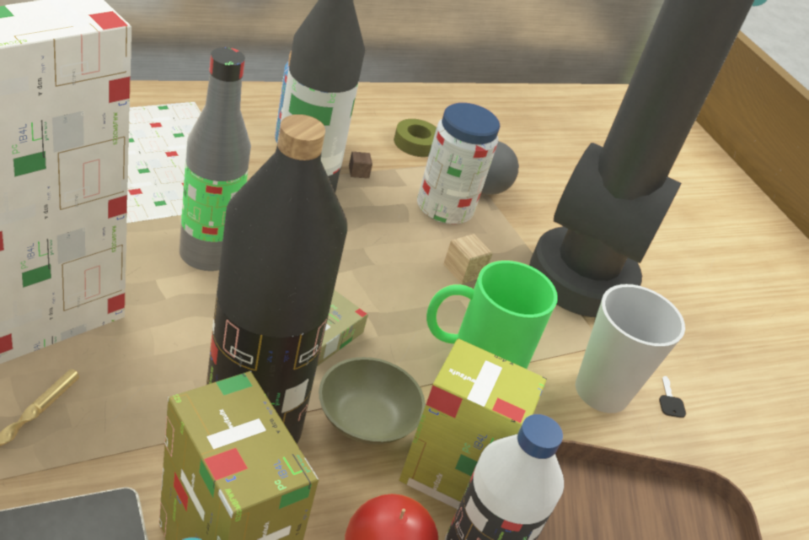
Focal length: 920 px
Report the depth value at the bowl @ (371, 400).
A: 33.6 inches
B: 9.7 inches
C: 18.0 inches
A
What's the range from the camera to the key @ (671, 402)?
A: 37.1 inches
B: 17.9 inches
A
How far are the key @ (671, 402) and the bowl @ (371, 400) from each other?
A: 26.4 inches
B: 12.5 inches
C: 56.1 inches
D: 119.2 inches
B
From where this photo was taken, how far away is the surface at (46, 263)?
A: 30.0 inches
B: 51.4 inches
A
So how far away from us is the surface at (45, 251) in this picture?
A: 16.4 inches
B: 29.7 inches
B
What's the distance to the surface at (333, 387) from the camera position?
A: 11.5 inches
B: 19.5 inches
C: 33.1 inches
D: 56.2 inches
C
